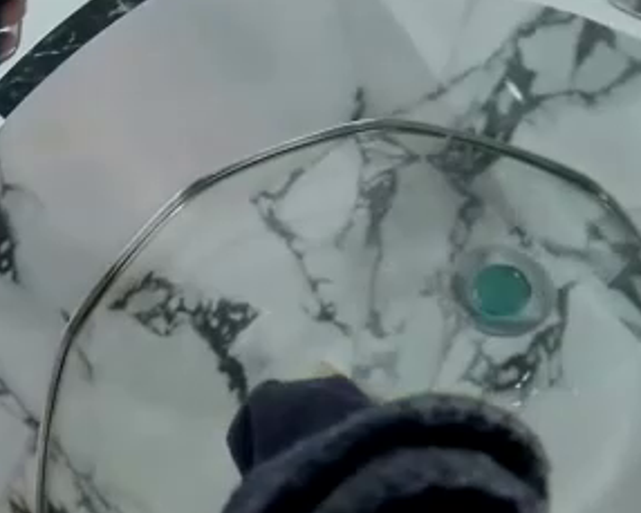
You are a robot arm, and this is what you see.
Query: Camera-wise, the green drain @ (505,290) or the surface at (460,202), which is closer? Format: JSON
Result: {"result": "green drain @ (505,290)"}
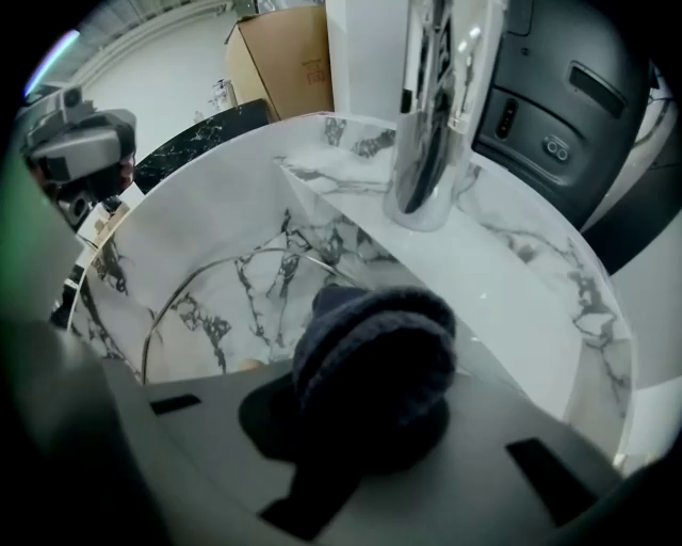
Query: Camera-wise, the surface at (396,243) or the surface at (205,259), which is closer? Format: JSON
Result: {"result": "surface at (396,243)"}
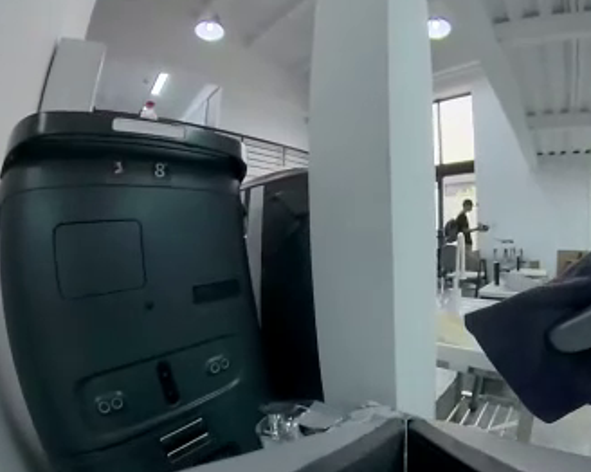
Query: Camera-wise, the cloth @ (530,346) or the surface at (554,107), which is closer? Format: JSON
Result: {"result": "cloth @ (530,346)"}
